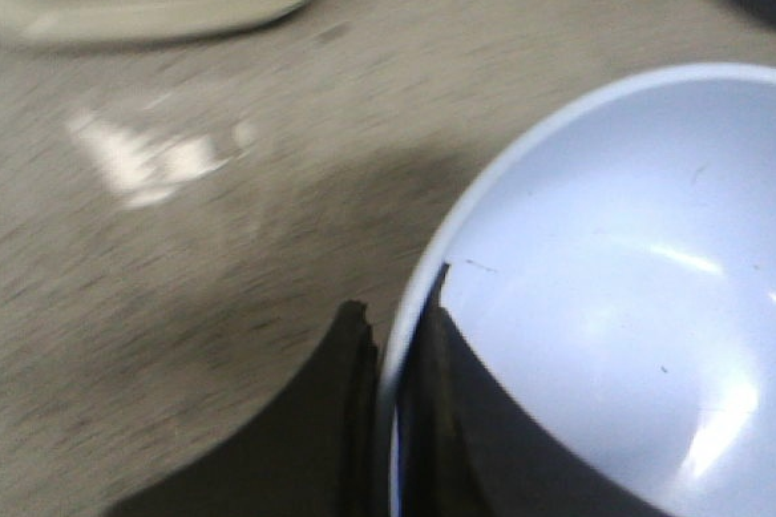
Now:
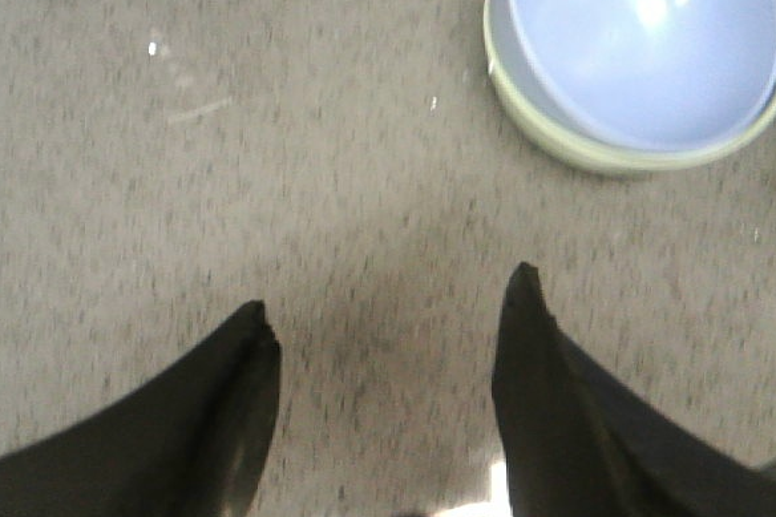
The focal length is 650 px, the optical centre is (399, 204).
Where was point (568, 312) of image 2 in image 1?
out of view
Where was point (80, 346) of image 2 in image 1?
out of view
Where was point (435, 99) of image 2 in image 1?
hidden
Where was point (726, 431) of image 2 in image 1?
out of view
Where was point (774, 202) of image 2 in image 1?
out of view
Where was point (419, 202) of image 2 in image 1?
hidden
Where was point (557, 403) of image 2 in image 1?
on the gripper
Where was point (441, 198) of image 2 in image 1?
hidden
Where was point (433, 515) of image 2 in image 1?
out of view
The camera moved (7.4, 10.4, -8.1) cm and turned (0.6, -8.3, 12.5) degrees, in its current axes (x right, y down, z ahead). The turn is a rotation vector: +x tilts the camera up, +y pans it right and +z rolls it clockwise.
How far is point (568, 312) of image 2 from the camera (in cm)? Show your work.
Same point in image 1: out of view, so can't triangulate
Depth ~ 29.7 cm
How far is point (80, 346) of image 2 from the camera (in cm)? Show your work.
Same point in image 1: out of view, so can't triangulate
Depth ~ 28.8 cm
